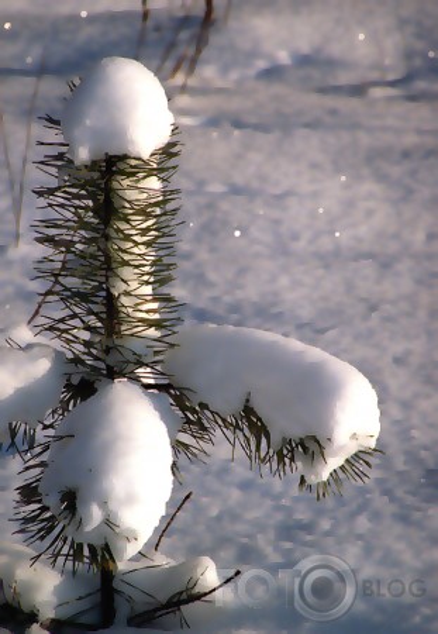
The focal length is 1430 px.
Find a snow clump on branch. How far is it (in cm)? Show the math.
Pixel: (111, 468)
Edge pixels: (97, 545), (127, 381)
Size in the image = sqrt((127 - 97)^2 + (545 - 381)^2) = 167 px
Physical size: about 12.4 cm
Distance from the camera = focal length * physical size / size in the image = 1430 * 12.4 / 167 = 106.2 cm
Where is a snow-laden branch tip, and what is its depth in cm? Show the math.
Pixel: (280, 390)
Edge pixels: (176, 340), (376, 436)
Size in the image = sqrt((376 - 176)^2 + (436 - 340)^2) = 222 px
Physical size: about 17.2 cm
Distance from the camera = focal length * physical size / size in the image = 1430 * 17.2 / 222 = 110.8 cm
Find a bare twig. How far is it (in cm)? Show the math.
Pixel: (172, 519)
Edge pixels: (154, 548), (190, 490)
Size in the image = sqrt((190 - 154)^2 + (548 - 490)^2) = 68 px
Physical size: about 6.1 cm
Distance from the camera = focal length * physical size / size in the image = 1430 * 6.1 / 68 = 128.3 cm
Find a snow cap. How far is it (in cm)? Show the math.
Pixel: (117, 113)
Edge pixels: (66, 141), (162, 88)
Size in the image = sqrt((162 - 66)^2 + (141 - 88)^2) = 110 px
Physical size: about 8.2 cm
Distance from the camera = focal length * physical size / size in the image = 1430 * 8.2 / 110 = 106.6 cm
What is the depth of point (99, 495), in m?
1.04
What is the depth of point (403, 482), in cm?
159.6
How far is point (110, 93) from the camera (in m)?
1.07
